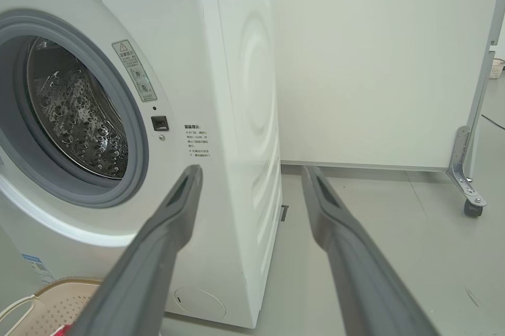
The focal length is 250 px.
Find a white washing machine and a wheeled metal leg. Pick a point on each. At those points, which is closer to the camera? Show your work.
White washing machine: pixel (102, 61), depth ≈ 32.5 cm
Wheeled metal leg: pixel (475, 203), depth ≈ 69.7 cm
Depths: 32.5 < 69.7
Closer to the camera: white washing machine
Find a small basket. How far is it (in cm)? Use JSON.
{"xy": [58, 300], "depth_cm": 52.5}
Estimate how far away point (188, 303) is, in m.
0.515
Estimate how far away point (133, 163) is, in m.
0.384
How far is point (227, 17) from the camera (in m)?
0.312
